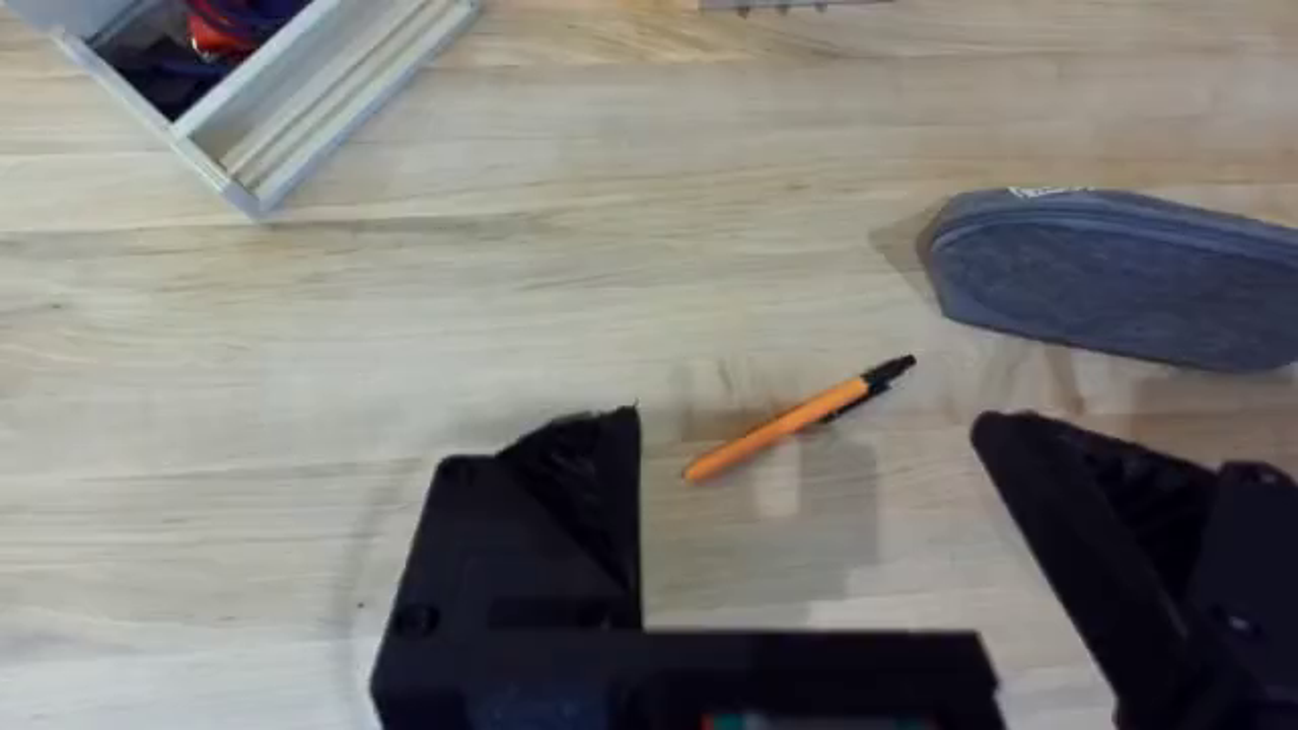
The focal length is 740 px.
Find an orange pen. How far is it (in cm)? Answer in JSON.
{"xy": [800, 418], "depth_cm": 41.2}
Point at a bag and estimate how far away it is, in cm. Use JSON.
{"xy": [1116, 274], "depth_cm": 36.5}
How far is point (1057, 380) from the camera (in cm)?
43.3
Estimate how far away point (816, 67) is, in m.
0.453
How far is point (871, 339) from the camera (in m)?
0.430
